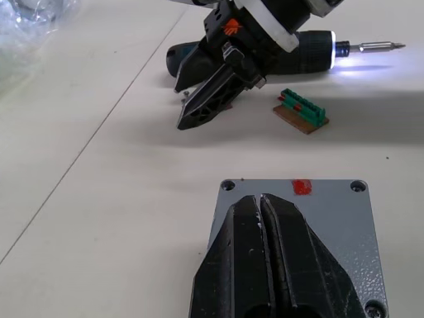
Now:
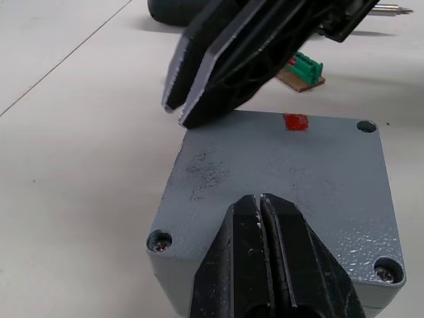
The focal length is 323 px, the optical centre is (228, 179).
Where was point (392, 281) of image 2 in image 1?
[379, 317]
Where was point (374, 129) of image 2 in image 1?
[365, 188]
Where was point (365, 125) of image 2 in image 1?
[357, 184]
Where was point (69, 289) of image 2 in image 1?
out of view
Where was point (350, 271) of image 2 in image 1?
hidden
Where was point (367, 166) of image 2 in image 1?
[359, 222]
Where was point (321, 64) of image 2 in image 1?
[323, 109]
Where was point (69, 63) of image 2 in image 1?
[107, 126]
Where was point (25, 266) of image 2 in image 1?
[100, 312]
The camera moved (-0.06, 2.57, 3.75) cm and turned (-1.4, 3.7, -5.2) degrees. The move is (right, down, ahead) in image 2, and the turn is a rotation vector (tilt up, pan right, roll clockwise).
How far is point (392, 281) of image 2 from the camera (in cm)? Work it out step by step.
Same point in image 1: (379, 317)
Lens distortion: small
Corrected for the turn = (379, 317) rotated by (1.4, -3.7, 5.2) degrees = (341, 316)
Shift in x = 341 − 392 = -51 px
Pixels from centre = 341 − 228 = 113 px
Depth = (focal length × move right − pixels from centre × move ahead) ÷ shift = (323 × (-0.06) − 113 × 3.75) ÷ (-51) = (-19.38 − 423.75) ÷ (-51) = -443.13 ÷ (-51) = 8.7 cm
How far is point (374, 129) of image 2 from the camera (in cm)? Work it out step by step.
Same point in image 1: (365, 188)
Lens distortion: small
Corrected for the turn = (365, 188) rotated by (1.4, -3.7, 5.2) degrees = (340, 191)
Shift in y = 191 − 129 = 62 px
Pixels from centre = 191 − 179 = 12 px
Depth = (focal length × move down − pixels from centre × move ahead) ÷ shift = (323 × 2.57 − 12 × 3.75) ÷ 62 = (830.11 − 45) ÷ 62 = 785.11 ÷ 62 = 12.7 cm
